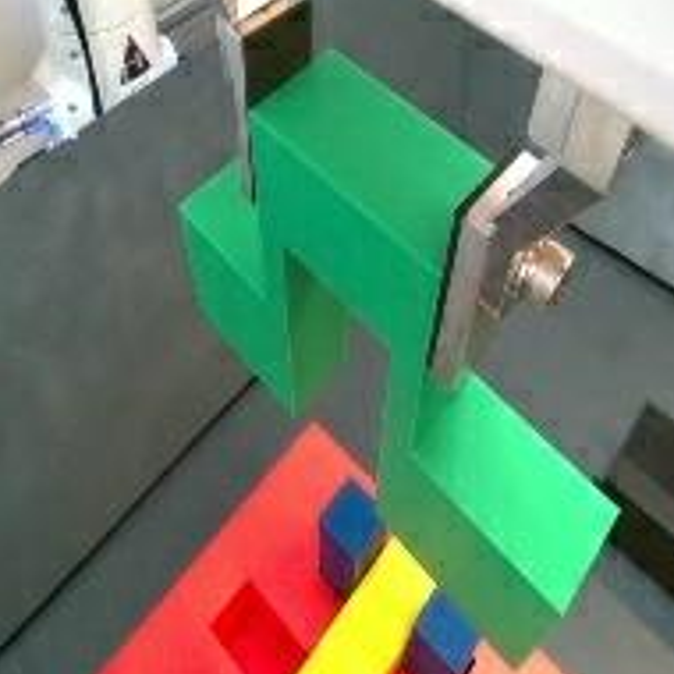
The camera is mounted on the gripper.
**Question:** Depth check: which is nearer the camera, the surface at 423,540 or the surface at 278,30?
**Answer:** the surface at 278,30

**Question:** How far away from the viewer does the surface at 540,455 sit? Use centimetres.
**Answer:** approx. 18.0cm

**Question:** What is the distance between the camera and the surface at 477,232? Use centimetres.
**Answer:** approx. 11.3cm

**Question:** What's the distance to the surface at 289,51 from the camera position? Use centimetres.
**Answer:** approx. 16.2cm

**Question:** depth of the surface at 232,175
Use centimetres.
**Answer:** approx. 24.2cm

